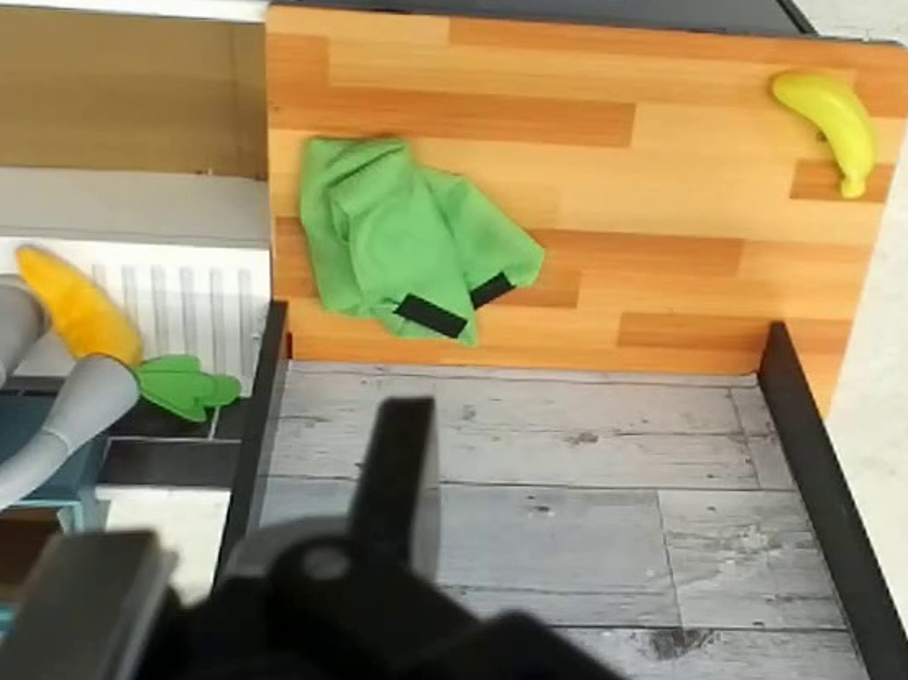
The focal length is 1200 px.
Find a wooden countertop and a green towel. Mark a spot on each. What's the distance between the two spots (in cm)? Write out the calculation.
Wooden countertop: pixel (700, 138), depth ~ 73.1 cm
Green towel: pixel (406, 235), depth ~ 70.7 cm
Gap across the image ~ 18.5 cm
Depth gap = 73.1 - 70.7 = 2.4 cm
Straight-line distance = sqrt(gap across the image**2 + depth gap**2) = sqrt(18.5**2 + 2.4**2) = 18.7 cm
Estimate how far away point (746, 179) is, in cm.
74.6
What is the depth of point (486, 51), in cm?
69.8
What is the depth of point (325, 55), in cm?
69.6
